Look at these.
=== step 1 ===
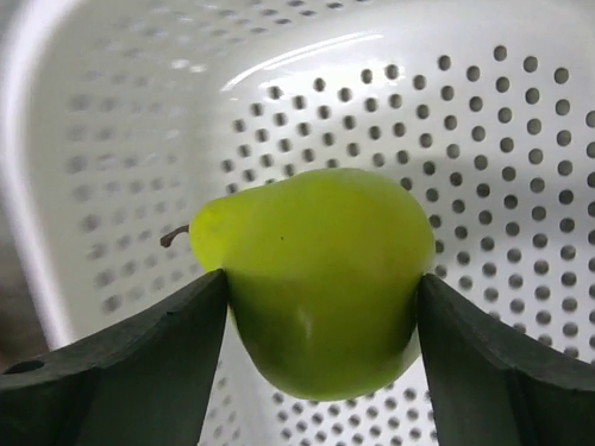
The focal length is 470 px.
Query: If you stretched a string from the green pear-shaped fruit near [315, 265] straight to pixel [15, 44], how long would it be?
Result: 11.7cm
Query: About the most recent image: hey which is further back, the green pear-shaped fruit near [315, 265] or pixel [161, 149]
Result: pixel [161, 149]
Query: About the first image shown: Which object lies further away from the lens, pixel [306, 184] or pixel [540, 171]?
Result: pixel [540, 171]
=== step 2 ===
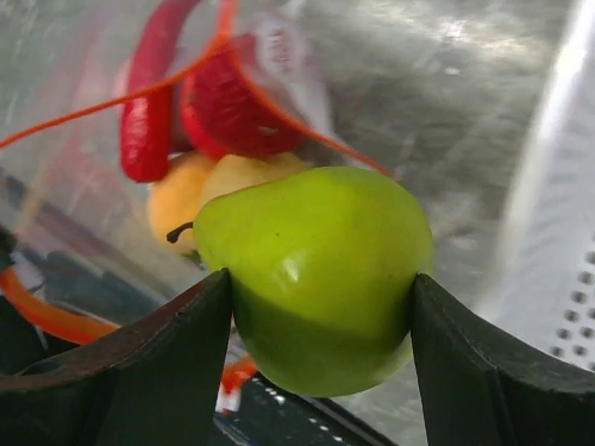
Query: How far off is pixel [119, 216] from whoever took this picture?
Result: 46.4cm
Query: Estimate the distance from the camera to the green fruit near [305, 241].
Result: 12.9cm
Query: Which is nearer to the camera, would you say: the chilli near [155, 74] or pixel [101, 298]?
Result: the chilli near [155, 74]
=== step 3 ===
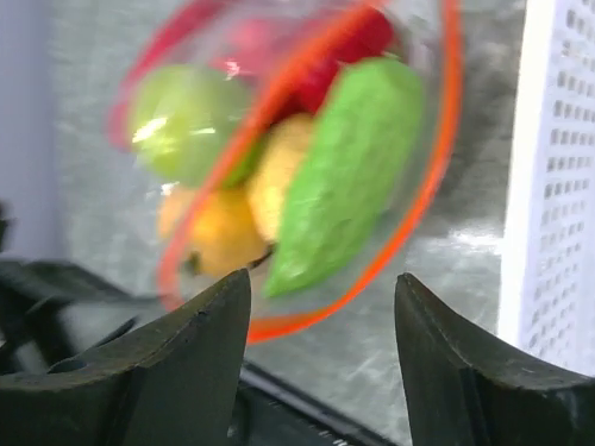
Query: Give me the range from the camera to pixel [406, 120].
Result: 21.4cm
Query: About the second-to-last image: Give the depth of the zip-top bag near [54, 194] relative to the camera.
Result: 52.4cm
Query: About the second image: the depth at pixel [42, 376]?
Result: 7.1cm
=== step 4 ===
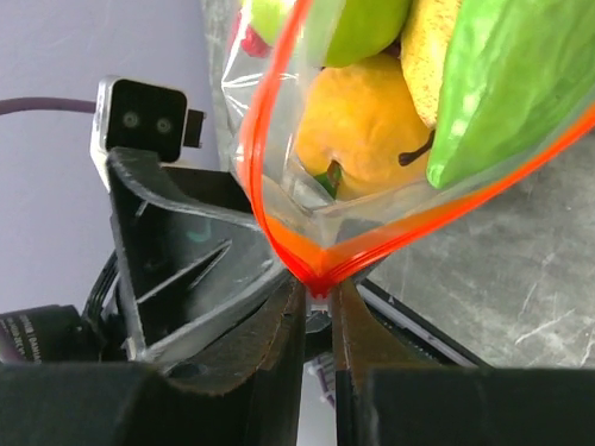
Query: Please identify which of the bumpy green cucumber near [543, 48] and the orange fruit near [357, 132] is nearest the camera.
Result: the bumpy green cucumber
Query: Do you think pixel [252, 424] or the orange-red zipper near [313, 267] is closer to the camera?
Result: pixel [252, 424]
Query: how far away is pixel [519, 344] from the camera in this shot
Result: 28.6cm
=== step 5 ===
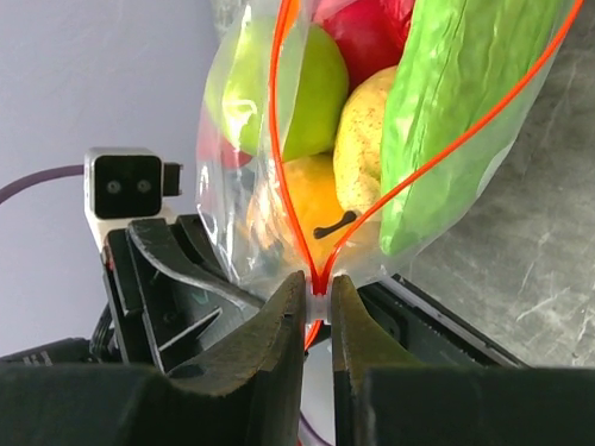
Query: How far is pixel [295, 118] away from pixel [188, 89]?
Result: 45.7cm
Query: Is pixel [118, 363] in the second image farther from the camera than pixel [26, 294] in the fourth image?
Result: no
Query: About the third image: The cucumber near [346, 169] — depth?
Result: 20.8cm
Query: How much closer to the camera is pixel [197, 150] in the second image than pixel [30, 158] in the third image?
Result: 30.7cm
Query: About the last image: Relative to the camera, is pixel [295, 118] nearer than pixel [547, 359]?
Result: yes
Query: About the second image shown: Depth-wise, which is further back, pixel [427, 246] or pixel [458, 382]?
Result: pixel [427, 246]
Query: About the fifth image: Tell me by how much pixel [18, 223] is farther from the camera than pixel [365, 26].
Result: 37.8cm
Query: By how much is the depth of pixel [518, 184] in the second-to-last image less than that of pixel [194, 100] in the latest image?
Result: 37.8cm
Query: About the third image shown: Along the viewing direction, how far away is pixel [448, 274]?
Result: 30.2cm
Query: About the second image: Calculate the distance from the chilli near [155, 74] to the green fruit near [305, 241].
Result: 22.0cm
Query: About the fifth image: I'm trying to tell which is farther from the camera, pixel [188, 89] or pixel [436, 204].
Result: pixel [188, 89]
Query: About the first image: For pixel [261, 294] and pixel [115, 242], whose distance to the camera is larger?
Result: pixel [115, 242]
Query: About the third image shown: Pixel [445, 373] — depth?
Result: 7.7cm
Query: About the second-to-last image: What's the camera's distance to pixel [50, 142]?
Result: 56.2cm
